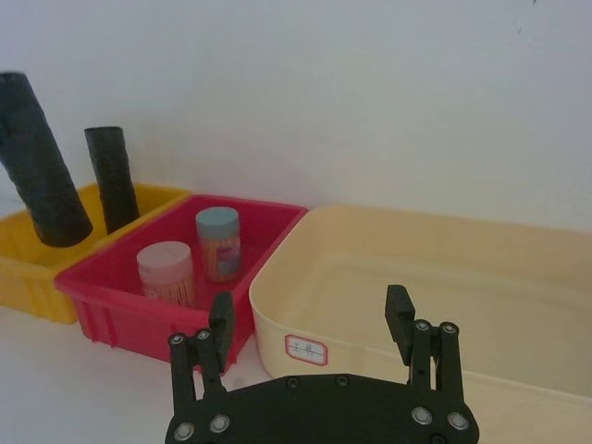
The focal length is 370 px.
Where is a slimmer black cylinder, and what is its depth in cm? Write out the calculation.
Position in the image: (114, 175)
Endpoints: (97, 181), (129, 174)
Apparent size = √((129 − 97)² + (181 − 174)²) = 33 px
Real size ≈ 4.0 cm
Depth = focal length × real size / apparent size = 370 × 4.0 / 33 = 44.8 cm
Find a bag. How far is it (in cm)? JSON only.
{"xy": [38, 156], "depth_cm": 28.8}
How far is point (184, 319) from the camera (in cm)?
28.1
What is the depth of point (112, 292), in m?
0.309
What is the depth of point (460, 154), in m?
0.405
